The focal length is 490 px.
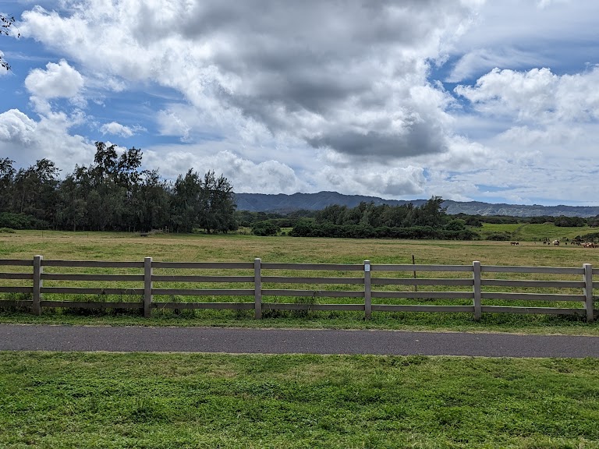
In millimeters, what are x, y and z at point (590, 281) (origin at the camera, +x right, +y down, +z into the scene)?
(6556, 1281, 10652)

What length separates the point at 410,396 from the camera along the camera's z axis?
5.66 meters

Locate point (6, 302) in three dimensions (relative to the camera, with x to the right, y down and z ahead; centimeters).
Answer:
(-642, 173, 1138)

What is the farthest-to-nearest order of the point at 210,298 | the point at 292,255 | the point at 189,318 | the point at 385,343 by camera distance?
the point at 292,255 → the point at 210,298 → the point at 189,318 → the point at 385,343

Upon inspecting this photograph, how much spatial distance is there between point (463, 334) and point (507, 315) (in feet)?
7.75

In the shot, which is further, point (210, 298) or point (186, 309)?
point (210, 298)

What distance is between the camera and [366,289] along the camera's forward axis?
10.9 metres

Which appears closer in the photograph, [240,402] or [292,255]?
[240,402]

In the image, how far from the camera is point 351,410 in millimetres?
5335

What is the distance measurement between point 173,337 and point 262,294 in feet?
8.48

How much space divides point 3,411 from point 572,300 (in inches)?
422

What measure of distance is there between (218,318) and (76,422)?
18.4 feet

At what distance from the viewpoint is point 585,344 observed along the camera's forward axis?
331 inches

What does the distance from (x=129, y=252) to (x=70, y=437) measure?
113 ft

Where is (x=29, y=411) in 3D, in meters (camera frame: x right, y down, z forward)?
(-2.81, 1.96, 5.38)

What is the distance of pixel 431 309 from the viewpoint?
10.8 m

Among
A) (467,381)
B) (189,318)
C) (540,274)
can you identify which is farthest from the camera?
(540,274)

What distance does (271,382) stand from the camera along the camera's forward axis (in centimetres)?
617

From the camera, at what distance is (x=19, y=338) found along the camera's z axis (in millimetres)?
8740

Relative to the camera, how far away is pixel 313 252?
44.2m

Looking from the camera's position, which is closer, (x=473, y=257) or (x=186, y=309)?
(x=186, y=309)

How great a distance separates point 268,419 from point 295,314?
19.0 feet

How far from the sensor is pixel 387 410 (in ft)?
17.3
